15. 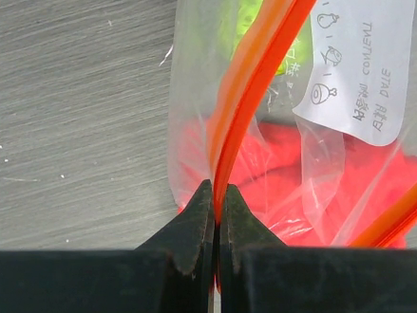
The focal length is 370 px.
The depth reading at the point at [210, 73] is 0.331 m.
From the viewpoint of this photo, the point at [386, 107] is 0.340 m away.
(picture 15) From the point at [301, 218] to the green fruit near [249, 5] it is 0.199 m.
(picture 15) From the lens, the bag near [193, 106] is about 0.343 m away.
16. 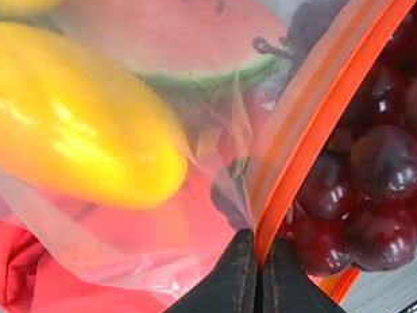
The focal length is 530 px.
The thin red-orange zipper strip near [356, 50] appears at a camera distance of 0.113 m.
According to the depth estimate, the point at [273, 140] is 0.126 m from the camera.
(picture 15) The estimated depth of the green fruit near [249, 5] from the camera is 0.310 m.
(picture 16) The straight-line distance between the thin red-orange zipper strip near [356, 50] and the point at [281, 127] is 0.025 m.
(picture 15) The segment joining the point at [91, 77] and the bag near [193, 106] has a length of 0.096 m.
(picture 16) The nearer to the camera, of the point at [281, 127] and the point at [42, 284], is the point at [281, 127].
